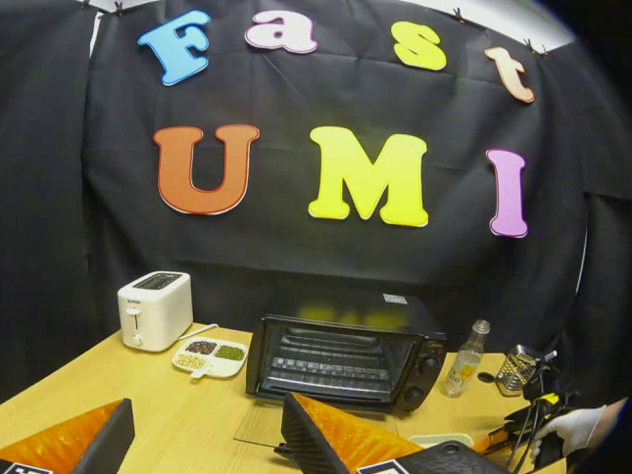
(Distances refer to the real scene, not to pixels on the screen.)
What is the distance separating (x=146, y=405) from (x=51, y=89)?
0.94 metres

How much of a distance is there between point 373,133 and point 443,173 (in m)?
0.23

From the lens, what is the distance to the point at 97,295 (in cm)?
79.3

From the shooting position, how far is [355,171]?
852 millimetres

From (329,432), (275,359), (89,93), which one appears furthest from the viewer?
(89,93)

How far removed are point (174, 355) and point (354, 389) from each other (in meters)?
0.38

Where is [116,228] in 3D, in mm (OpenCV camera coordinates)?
(-586, -42, 792)

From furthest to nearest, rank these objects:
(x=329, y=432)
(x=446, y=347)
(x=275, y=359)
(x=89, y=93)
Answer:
(x=89, y=93)
(x=275, y=359)
(x=446, y=347)
(x=329, y=432)

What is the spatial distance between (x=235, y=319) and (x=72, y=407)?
545 millimetres

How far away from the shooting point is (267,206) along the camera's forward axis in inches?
33.33

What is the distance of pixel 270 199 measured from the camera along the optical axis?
0.85 metres

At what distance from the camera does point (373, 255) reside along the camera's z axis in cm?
85.2

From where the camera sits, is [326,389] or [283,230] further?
[283,230]

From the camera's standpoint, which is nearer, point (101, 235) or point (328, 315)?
point (328, 315)

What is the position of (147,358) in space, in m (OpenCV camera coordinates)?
(-0.347, 0.298, 0.548)

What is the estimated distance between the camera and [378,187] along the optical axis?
0.86 metres

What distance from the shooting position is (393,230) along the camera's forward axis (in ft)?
2.79

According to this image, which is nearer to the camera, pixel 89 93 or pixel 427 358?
pixel 427 358

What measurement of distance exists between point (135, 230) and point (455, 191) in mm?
935

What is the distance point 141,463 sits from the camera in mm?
270

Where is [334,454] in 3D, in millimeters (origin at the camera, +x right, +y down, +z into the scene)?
(14, 84, 85)

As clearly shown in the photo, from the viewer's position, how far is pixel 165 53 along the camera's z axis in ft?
2.50

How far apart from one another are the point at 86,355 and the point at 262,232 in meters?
0.57
